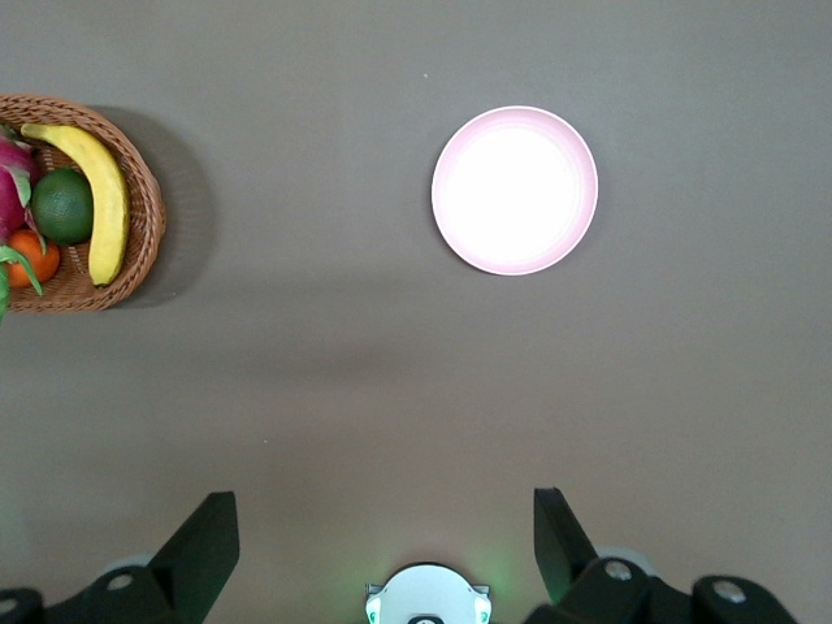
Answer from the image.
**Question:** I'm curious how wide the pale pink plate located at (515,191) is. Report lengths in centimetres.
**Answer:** 19.9 centimetres

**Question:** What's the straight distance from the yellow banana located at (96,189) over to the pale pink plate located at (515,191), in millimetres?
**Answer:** 487 millimetres

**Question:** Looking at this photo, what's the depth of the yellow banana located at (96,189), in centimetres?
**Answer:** 56.9 centimetres

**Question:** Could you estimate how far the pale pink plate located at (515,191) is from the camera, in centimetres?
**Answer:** 61.1 centimetres

